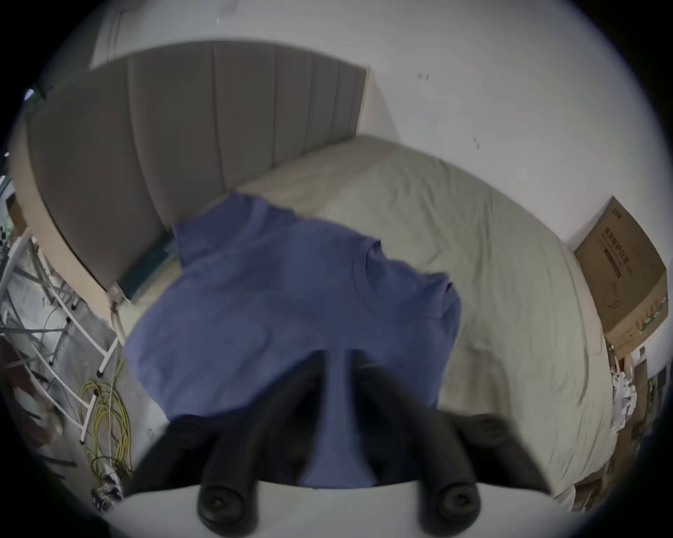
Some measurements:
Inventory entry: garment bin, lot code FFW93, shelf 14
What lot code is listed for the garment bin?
FFW93
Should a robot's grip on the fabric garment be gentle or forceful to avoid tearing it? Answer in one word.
Gentle
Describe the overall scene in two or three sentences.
A blue T-shirt is spread out on a bed with a light-coloured sheet and a padded grey-brown headboard. Dark gripper fingers reach in from the bottom of the view. A cardboard box is on the right, and a white metal rack and a yellow cable are on the left.
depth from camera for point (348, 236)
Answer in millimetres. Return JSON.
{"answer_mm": 297}
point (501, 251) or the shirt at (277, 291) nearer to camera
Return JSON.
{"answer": "shirt at (277, 291)"}
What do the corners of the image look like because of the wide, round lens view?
Dark or black
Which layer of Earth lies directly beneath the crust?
The mantle
